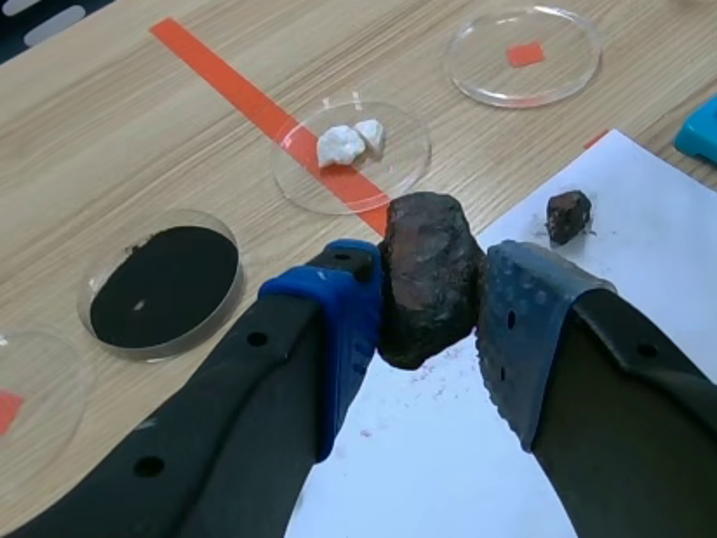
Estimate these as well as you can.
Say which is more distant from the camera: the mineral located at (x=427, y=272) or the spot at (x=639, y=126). the spot at (x=639, y=126)
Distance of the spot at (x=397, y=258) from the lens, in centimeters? 13.5 centimeters
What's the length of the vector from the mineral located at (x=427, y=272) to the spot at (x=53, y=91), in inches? 16.4 inches
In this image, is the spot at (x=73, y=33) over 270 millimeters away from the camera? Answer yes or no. yes
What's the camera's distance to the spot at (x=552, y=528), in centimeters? 24.8 centimeters
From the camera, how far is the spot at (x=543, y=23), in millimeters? 418 millimeters
